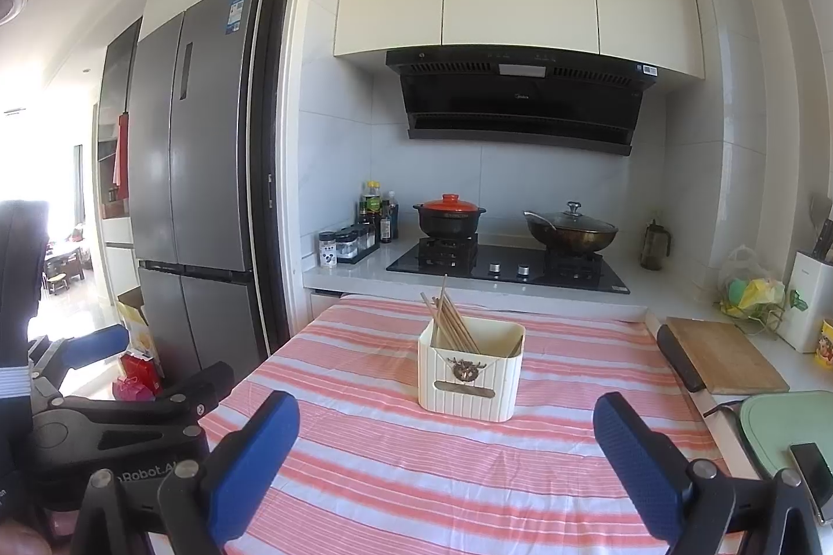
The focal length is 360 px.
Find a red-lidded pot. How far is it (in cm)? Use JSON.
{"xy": [449, 217], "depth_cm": 115.7}
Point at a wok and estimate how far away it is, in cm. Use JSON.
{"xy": [572, 232], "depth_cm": 103.0}
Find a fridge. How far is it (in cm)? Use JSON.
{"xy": [188, 96], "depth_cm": 88.9}
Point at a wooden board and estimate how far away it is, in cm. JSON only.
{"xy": [727, 361], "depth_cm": 55.0}
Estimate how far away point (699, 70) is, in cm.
77.7
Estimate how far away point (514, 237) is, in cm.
146.7
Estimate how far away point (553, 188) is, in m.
1.373
